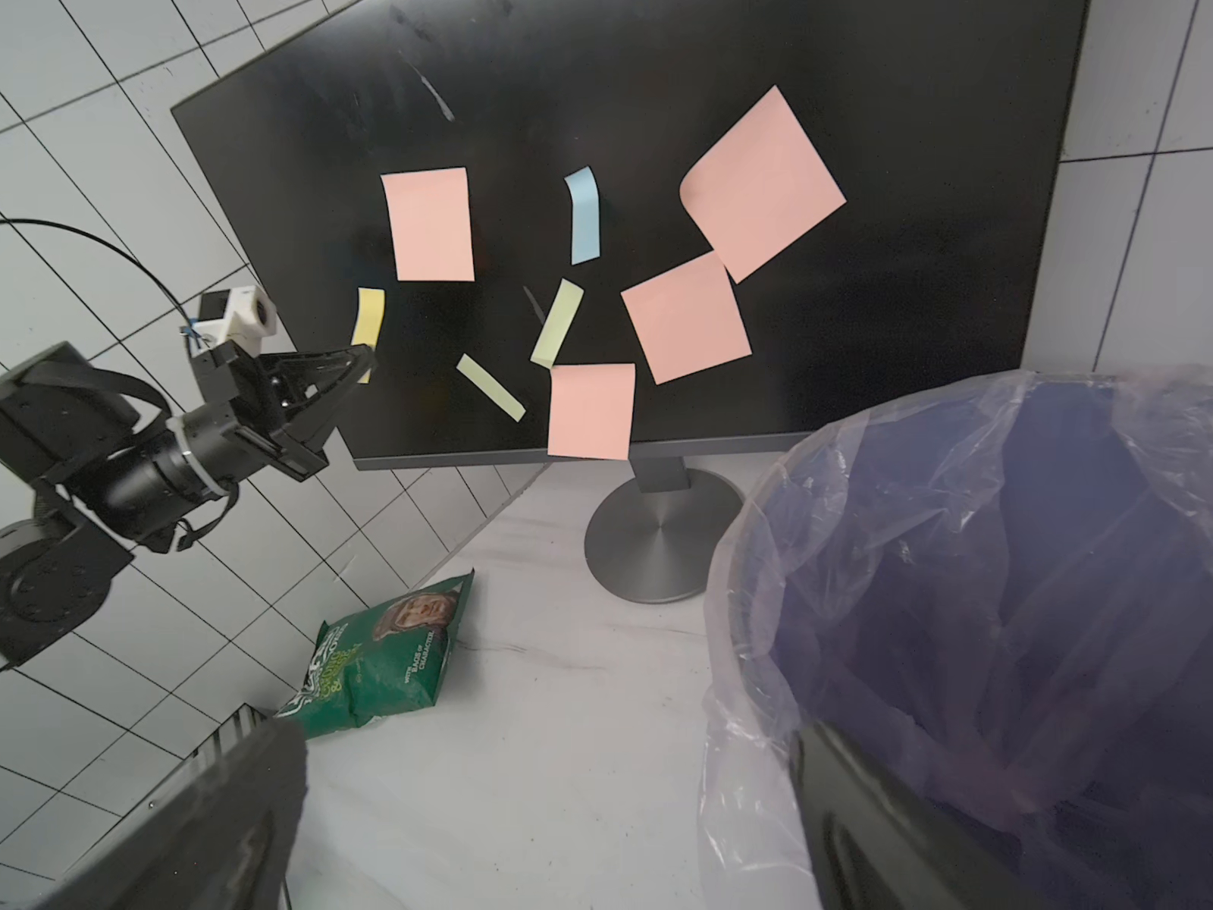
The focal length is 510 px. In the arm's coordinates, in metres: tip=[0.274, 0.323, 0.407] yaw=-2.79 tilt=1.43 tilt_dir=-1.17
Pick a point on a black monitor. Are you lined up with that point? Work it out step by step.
Black monitor: at (630, 79)
Spot straight below the gripper: below the image
Offset right in the image: about 0.078 m
Offset up in the image: about 0.339 m
Image right, in the arm's axes = (cos(yaw), sin(yaw)) = (cos(-2.79), sin(-2.79)) = (-0.939, -0.344)
Image up, in the arm's axes = (-sin(yaw), cos(yaw)) = (0.344, -0.939)
Move = offset right * image right + offset up * image up = 0.078 * (-0.939, -0.344) + 0.339 * (0.344, -0.939) = (0.043, -0.345) m
Goal = tip + move = (0.274, 0.323) + (0.043, -0.345) = (0.317, -0.022) m
Distance to move = sqrt(0.043^2 + (-0.345)^2) = 0.348 m
Lined up (within 0.02 m)? 0.348 >= 0.02, so no
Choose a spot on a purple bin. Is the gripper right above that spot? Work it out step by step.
Purple bin: at (1026, 553)
Spot straight below the gripper: below the image
Offset right in the image: about 0.211 m
Offset up in the image: about 0.158 m
Image right, in the arm's axes = (cos(yaw), sin(yaw)) = (cos(-2.79), sin(-2.79)) = (-0.939, -0.344)
Image up, in the arm's axes = (-sin(yaw), cos(yaw)) = (0.344, -0.939)
Move = offset right * image right + offset up * image up = 0.211 * (-0.939, -0.344) + 0.158 * (0.344, -0.939) = (-0.144, -0.221) m
Goal = tip + move = (0.274, 0.323) + (-0.144, -0.221) = (0.130, 0.102) m
Distance to move = sqrt((-0.144)^2 + (-0.221)^2) = 0.264 m
Lined up (within 0.02 m)? 0.264 >= 0.02, so no
